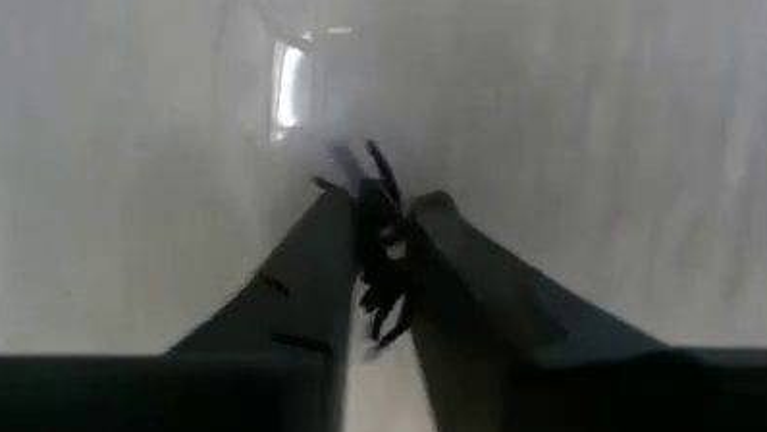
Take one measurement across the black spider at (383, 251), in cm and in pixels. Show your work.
Physical size ≈ 2.9 cm
Edge pixels: (383, 159), (383, 348)
Size in the image = 348 - 159 = 189 px
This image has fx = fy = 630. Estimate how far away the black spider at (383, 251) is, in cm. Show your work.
Depth = focal length * physical size / size in the image = 630 * 2.9 / 189 = 9.7 cm
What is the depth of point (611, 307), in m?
0.096
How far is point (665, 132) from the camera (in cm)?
9.3
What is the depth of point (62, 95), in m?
0.102
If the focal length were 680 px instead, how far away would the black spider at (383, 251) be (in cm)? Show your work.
Depth = focal length * physical size / size in the image = 680 * 2.9 / 189 = 10.4 cm
